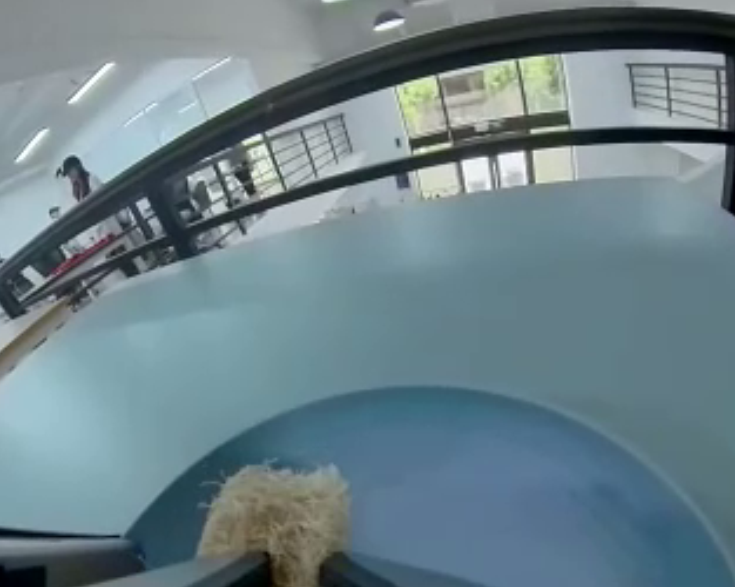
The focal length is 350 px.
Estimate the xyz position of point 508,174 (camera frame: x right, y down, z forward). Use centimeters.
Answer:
(243.1, -207.0, 611.2)

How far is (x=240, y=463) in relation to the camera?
156 millimetres

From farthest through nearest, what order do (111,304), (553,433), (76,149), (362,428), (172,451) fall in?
(76,149)
(111,304)
(172,451)
(362,428)
(553,433)

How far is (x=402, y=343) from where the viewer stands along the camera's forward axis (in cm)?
26.4

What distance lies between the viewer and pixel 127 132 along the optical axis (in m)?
4.578

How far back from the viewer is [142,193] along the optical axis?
2.964 feet

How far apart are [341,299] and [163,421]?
0.204 meters

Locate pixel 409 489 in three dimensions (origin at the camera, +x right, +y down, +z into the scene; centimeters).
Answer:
(2.2, 8.9, 14.7)

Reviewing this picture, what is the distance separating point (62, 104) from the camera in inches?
151.54

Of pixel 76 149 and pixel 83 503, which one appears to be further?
pixel 76 149

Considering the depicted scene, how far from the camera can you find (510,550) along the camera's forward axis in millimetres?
115

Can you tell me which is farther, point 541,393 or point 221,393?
point 221,393

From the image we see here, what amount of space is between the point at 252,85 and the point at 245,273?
5.183 m

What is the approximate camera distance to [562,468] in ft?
0.436

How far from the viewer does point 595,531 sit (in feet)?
0.363

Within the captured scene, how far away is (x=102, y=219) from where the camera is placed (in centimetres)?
99.4

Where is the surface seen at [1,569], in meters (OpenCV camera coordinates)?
(-0.131, 0.094, 0.058)

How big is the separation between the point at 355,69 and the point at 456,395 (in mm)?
711

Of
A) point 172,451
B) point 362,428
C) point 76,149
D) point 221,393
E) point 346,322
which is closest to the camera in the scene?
point 362,428

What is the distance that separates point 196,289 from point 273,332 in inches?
10.38

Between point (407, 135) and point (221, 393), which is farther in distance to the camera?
point (407, 135)

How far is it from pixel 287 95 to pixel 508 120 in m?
6.297

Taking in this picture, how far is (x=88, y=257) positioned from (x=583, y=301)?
2.804m
